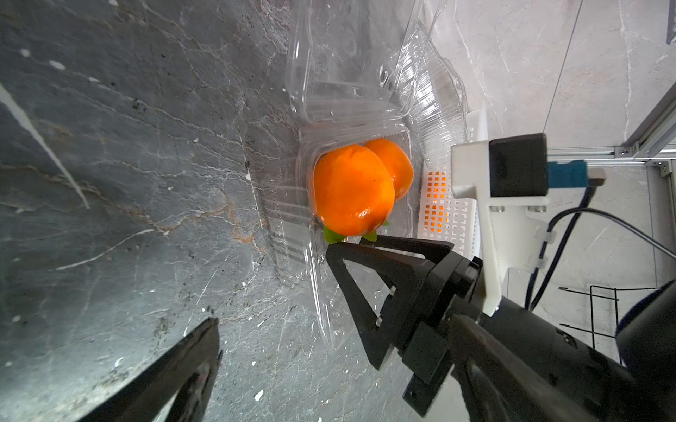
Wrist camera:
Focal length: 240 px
Prompt: Would you say the orange at pixel (353, 180) is left or right of the gripper?
Response: Right, no doubt.

Prompt: Is the container at pixel (341, 57) higher or lower than the gripper's aim point in the wrist camera, and by what distance?
Response: Moving 102 millimeters up aligns it.

Prompt: Relative to the gripper, how far over to the left or right is the container at pixel (341, 57)?
Response: I'd say 5 millimeters to the right.

Prompt: Ignoring left-right and up-down, how far ahead of the fingers along the gripper's pointing direction is the orange at pixel (353, 180)?
Response: Close to 91 millimeters.

Prompt: What's the forward offset of the container at pixel (341, 57) from the fingertips along the tool axis?
Response: That'd be 208 millimeters.

